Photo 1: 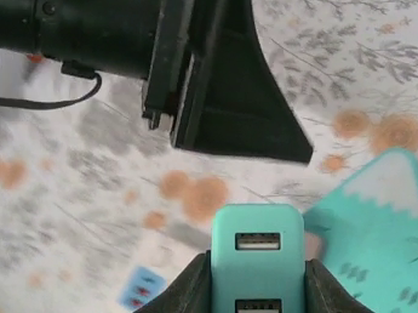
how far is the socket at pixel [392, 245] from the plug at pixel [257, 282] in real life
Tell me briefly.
It comes to 19.4 centimeters.

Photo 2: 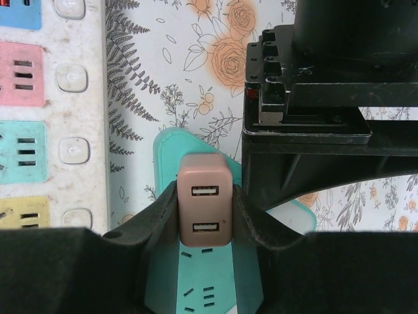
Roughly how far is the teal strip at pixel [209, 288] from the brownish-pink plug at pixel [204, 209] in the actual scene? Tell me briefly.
roughly 8.9 centimeters

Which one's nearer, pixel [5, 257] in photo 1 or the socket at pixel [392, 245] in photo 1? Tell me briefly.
It's the socket at pixel [392, 245] in photo 1.

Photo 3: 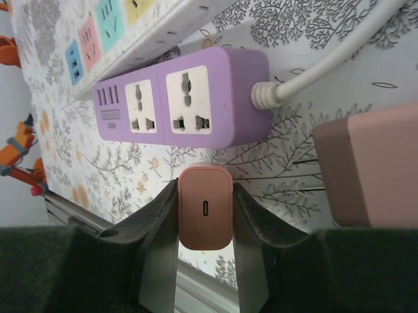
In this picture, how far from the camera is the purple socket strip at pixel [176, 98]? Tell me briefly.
The purple socket strip at pixel [176, 98] sits about 14.3 centimeters away.

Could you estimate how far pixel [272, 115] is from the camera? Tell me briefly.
13.6 centimeters, roughly.

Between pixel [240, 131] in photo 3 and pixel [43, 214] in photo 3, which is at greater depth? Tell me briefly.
Pixel [43, 214] in photo 3 is deeper.

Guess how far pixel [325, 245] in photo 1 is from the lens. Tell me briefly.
Somewhere near 30.7 centimeters.

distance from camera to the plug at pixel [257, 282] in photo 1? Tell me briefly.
The camera is 12.2 centimeters from the plug at pixel [257, 282] in photo 1.

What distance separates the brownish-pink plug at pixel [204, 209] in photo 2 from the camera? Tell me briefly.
Maybe 12.0 centimeters.

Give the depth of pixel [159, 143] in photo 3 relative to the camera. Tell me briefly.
Pixel [159, 143] in photo 3 sits about 16.5 centimeters away.

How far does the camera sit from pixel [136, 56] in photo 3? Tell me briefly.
Maybe 17.7 centimeters.

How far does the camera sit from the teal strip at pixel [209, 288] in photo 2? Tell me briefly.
About 17.8 centimeters.

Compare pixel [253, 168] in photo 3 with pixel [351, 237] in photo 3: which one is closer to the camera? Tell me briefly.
That's pixel [351, 237] in photo 3.

